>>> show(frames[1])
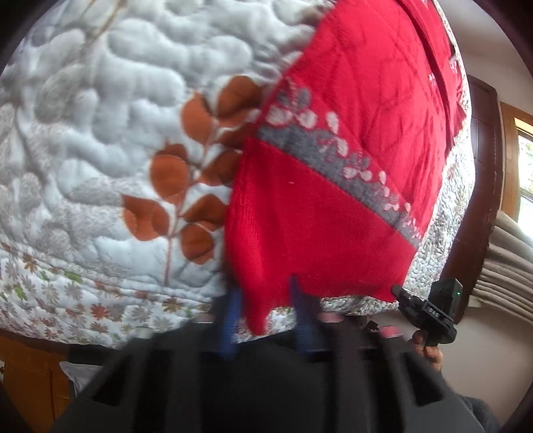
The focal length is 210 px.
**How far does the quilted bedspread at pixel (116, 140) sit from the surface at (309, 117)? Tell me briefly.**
approx 98 millimetres

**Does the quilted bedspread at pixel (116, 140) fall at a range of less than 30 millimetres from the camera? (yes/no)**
No

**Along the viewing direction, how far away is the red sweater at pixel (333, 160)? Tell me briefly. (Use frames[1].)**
Close to 125 millimetres.

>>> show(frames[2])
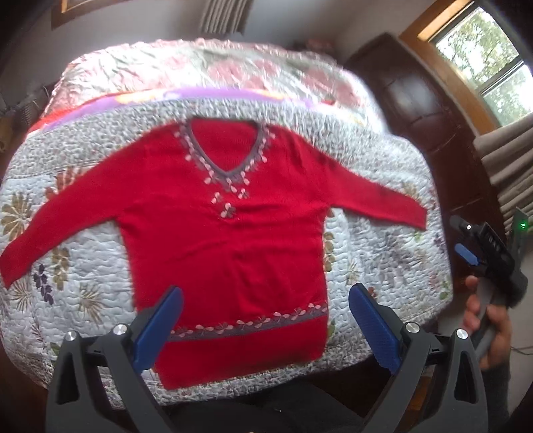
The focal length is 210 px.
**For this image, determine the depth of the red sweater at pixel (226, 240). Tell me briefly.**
Maybe 385 millimetres.

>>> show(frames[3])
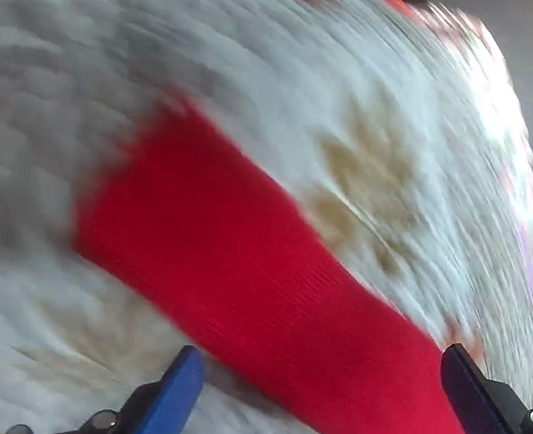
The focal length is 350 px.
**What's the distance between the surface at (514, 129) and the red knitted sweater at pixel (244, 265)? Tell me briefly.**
Just about 1180 millimetres.

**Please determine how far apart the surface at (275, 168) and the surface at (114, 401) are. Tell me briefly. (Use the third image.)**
About 144 millimetres.

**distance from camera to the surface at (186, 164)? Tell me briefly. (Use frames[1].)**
Its depth is about 87 millimetres.

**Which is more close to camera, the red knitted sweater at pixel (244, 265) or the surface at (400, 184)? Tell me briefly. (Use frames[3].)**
It looks like the red knitted sweater at pixel (244, 265) is nearer.

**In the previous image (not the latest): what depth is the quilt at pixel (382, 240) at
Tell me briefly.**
Its depth is about 538 millimetres.

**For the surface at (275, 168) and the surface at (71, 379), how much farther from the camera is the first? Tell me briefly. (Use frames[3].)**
The gap is 58 millimetres.

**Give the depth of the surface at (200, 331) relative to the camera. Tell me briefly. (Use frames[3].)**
Close to 154 millimetres.

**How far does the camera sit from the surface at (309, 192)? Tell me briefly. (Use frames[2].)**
Looks like 474 millimetres.

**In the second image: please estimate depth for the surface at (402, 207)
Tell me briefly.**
551 millimetres.

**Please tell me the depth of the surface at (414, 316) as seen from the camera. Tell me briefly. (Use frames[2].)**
Estimated at 474 millimetres.

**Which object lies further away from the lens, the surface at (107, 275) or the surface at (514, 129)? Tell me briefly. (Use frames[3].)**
Looks like the surface at (514, 129).

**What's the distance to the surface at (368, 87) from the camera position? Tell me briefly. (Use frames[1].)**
Depth: 109 millimetres.

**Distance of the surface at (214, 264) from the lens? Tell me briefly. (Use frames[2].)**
Close to 366 millimetres.

